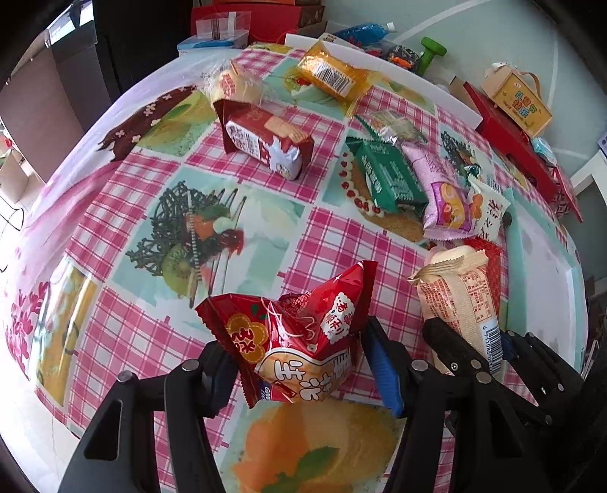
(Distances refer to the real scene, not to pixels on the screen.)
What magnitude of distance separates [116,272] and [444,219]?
0.26 m

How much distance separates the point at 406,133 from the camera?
21.2 centimetres

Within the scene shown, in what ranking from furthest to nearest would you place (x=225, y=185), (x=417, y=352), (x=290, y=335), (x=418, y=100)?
1. (x=418, y=100)
2. (x=225, y=185)
3. (x=417, y=352)
4. (x=290, y=335)

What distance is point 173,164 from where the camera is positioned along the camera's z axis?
17.5 centimetres

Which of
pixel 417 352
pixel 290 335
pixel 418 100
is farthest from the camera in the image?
pixel 418 100

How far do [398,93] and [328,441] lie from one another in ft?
1.38

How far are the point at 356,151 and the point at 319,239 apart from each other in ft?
0.32

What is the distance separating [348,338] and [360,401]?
0.07m

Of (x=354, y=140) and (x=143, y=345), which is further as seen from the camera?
(x=354, y=140)

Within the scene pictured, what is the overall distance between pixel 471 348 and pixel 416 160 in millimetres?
173

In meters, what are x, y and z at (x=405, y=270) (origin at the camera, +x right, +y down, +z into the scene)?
(0.082, 0.007, 0.174)

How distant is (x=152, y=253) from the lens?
146 millimetres

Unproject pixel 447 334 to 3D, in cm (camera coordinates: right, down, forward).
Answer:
(8.5, 4.3, 11.3)

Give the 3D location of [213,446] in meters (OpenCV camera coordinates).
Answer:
(-0.058, 0.120, 0.107)

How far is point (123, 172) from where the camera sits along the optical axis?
16.4 cm

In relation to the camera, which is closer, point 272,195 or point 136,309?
point 136,309

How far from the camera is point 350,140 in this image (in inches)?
7.50

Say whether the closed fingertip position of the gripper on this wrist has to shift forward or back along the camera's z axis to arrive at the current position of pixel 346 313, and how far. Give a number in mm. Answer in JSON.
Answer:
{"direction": "back", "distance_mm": 36}

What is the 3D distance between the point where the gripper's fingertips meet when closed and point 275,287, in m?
0.03

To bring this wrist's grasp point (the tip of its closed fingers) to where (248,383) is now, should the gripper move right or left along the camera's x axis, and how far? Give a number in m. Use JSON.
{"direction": "left", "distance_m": 0.026}

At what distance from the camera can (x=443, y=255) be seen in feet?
0.55

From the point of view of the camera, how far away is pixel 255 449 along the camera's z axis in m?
0.11

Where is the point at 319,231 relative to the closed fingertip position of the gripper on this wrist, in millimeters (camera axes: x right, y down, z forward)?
(12, -57, 42)

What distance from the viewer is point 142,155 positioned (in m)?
0.17

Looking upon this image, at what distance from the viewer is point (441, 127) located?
0.26 metres

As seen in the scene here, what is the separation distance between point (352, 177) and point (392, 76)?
0.968 feet
